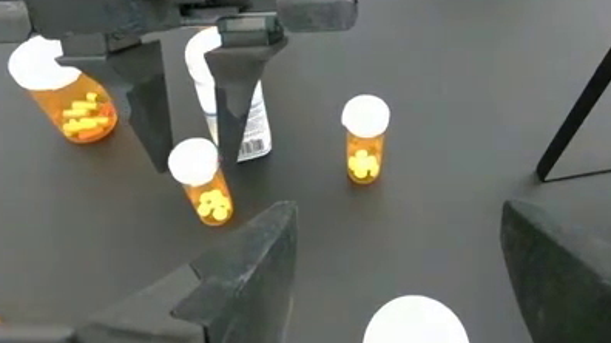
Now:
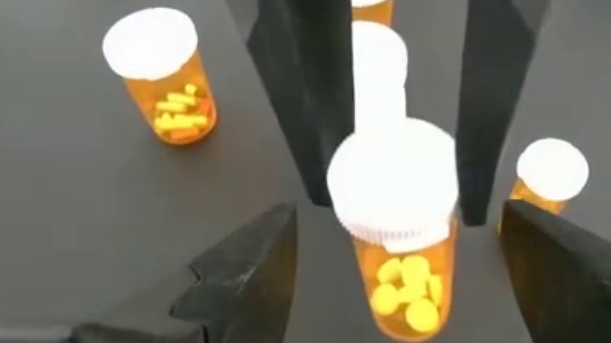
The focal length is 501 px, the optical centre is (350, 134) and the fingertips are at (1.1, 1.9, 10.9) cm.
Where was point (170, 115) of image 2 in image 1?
[76, 119]
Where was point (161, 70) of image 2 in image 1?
[62, 81]
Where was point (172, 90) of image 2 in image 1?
[75, 99]
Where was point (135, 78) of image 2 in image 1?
[39, 89]
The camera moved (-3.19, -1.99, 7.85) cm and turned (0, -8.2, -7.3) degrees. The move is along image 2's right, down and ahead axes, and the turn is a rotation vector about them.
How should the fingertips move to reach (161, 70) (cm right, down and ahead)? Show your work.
In image 1: (62, 81)
Lens distortion: small
Without the rotation = (62, 81) rotated by (0, 8.2, 7.3) degrees = (159, 55)
Disparity in y = 55 - 70 = -15 px
Pixels from centre = 55 - 134 = -79 px
Depth = (focal length * move down - pixels from centre * move ahead) / disparity = (501 * (-1.99) - (-79) * 7.85) / (-15) = (-996.99 - (-620.15)) / (-15) = -376.84 / (-15) = 25.1 cm
Right of the camera = (x - centre x) * depth / focal length = (161 - 350) * 25.1 / 501 = -9.5 cm
Down from the camera = (y - centre y) * depth / focal length = (70 - 134) * 25.1 / 501 = -3.2 cm
Offset = (right, down, depth) - fingertips = (-9.5, -3.2, 25.1) - (1.1, 1.9, 10.9) = (-10.6, -5.1, 14.2) cm
Between the fingers? no
